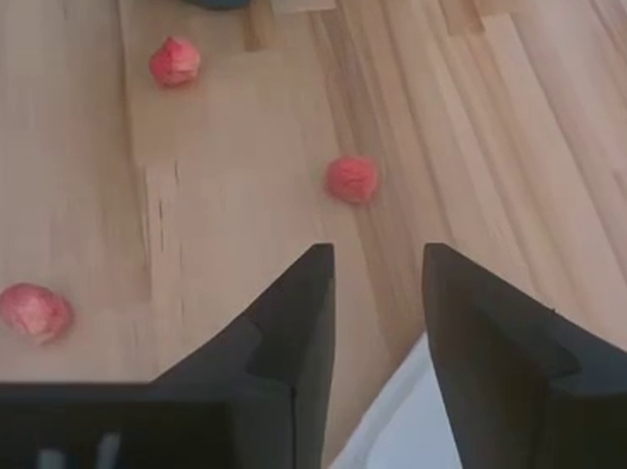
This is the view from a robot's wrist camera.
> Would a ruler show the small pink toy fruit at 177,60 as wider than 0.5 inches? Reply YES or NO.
YES
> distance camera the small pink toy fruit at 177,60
Seen from the camera, the small pink toy fruit at 177,60 lies at a depth of 11.9 inches.
